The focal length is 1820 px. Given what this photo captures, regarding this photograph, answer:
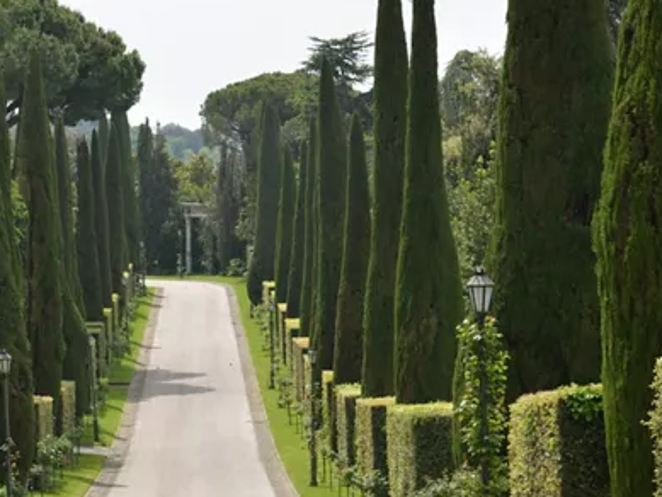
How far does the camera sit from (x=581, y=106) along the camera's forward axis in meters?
26.7

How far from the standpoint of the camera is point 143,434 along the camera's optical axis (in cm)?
6600

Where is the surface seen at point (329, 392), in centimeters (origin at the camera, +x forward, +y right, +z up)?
(5488, -5, -433)

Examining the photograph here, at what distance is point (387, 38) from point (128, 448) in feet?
70.9

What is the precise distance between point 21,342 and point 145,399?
118 feet

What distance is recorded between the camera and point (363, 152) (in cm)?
5828

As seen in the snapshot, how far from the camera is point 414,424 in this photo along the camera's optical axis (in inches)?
1432

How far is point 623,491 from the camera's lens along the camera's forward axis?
18.2 metres

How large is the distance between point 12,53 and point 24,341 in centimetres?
3855

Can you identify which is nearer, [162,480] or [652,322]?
[652,322]

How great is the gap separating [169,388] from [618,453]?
62.4 m

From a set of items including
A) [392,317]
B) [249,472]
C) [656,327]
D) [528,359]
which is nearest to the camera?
[656,327]

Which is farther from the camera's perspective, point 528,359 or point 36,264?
point 36,264

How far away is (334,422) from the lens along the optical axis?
174 feet

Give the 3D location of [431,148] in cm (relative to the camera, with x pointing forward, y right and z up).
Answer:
(3956, 217, 215)

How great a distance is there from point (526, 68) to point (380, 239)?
1988 cm

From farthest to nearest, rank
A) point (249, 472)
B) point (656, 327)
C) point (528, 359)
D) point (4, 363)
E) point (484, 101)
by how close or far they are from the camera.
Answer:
point (484, 101), point (249, 472), point (4, 363), point (528, 359), point (656, 327)

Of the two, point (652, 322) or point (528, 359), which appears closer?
point (652, 322)

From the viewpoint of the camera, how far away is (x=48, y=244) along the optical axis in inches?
2293

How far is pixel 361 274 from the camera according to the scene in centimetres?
5444

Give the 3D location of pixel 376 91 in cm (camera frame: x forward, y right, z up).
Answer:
(4695, 118, 405)

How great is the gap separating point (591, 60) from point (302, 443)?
37.4 meters

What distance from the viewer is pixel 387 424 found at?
41.1m
